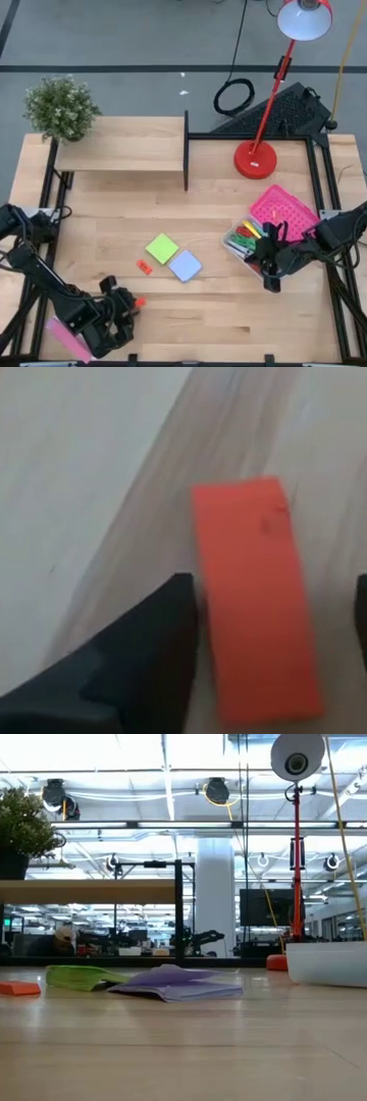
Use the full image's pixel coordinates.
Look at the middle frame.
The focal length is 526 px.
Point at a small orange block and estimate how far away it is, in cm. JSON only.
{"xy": [258, 602], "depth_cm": 9.7}
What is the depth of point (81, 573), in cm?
10.2
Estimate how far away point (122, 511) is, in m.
0.106
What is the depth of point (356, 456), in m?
0.111
